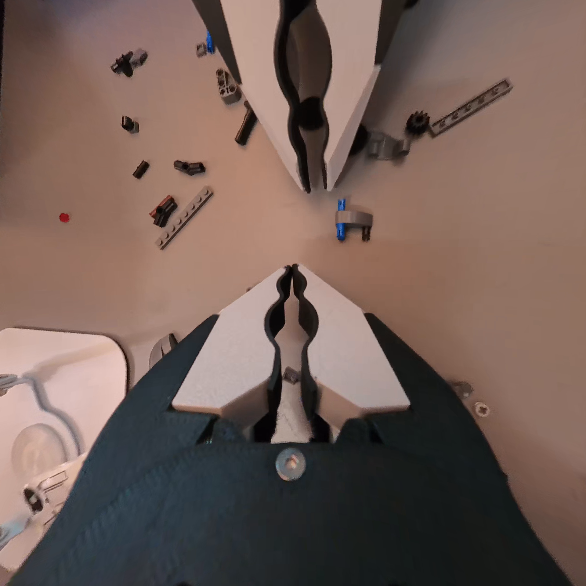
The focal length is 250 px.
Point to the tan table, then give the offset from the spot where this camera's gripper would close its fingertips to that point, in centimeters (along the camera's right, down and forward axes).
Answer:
(444, 269), offset (9.5, 0.1, 0.4)

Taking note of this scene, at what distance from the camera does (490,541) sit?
40 millimetres

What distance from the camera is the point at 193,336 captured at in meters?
0.085

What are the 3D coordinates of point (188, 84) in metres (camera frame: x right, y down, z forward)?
(-0.087, -0.173, 0.204)

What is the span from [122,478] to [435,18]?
27.4cm

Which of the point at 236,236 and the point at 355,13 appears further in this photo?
the point at 236,236

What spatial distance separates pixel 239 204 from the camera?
191mm

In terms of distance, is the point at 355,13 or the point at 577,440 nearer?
the point at 355,13

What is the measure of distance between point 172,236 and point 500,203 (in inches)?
9.07

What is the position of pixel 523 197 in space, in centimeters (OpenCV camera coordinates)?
(13.7, -5.7, 14.6)

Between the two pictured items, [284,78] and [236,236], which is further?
[236,236]

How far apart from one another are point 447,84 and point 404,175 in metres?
0.062

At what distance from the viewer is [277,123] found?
12.8 centimetres

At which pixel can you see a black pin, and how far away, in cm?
(366, 233), 16.3 cm

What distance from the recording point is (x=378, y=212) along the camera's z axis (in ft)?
0.545

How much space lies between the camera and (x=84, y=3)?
0.233 m

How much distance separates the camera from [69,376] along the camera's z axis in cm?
22.2

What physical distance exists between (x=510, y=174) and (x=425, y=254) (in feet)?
0.216

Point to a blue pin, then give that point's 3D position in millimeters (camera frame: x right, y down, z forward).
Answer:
(340, 226), at (31, -43, 158)

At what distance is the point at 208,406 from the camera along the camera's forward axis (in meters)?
0.063
